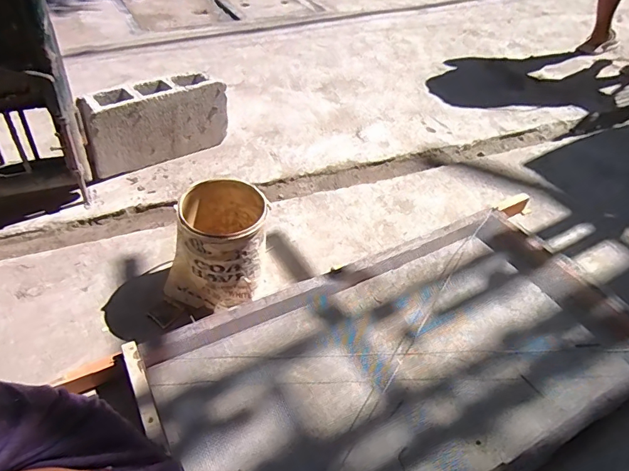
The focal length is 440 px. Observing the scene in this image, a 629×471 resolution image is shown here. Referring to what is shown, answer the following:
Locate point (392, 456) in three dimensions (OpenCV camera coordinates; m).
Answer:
(0.122, 0.351, 0.709)

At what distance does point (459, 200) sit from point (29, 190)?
3.641 feet

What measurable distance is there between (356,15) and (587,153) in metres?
1.461

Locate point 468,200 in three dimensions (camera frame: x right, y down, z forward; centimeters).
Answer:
(41.5, -9.5, 123.9)

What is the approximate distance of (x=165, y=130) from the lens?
1.187 m

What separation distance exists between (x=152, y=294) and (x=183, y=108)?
21.71 inches

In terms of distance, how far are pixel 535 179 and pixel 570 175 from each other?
11.2cm

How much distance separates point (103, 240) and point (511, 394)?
90.9 cm

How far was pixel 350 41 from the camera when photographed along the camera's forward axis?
2.091 metres

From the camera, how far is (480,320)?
0.925 meters

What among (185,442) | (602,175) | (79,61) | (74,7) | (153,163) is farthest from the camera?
(74,7)

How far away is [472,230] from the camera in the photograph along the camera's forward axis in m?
1.090

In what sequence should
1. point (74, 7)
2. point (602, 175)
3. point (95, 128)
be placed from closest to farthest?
point (95, 128) → point (602, 175) → point (74, 7)

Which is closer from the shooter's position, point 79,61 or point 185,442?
point 185,442

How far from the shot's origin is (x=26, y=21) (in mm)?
769

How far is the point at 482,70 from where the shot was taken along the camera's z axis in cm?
195.5

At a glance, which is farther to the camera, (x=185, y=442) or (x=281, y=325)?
(x=281, y=325)

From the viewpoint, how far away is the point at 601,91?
187.2 cm

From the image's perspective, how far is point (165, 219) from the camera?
3.640 feet

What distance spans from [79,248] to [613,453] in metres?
1.095

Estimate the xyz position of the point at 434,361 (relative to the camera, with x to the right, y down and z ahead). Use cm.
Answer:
(22.3, 23.6, 84.7)

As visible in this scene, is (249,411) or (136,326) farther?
(136,326)

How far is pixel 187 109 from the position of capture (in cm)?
118.7
